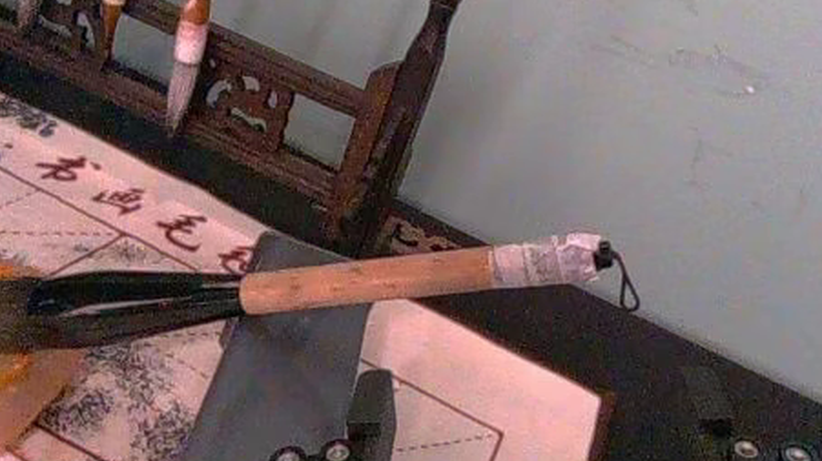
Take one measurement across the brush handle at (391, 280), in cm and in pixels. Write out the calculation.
Physical span ~ 11.2 cm
Opposite edges: (241, 299), (596, 255)
Apparent span = sqrt((596 - 241)**2 + (299 - 255)**2) = 358 px
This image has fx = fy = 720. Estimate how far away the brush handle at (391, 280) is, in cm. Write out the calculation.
Distance = focal length * physical span / apparent span = 720 * 11.2 / 358 = 22.5 cm
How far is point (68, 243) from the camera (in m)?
0.326
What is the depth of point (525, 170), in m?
0.439
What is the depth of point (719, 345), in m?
0.444
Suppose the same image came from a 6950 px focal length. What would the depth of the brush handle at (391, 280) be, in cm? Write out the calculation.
Distance = focal length * physical span / apparent span = 6950 * 11.2 / 358 = 217.4 cm
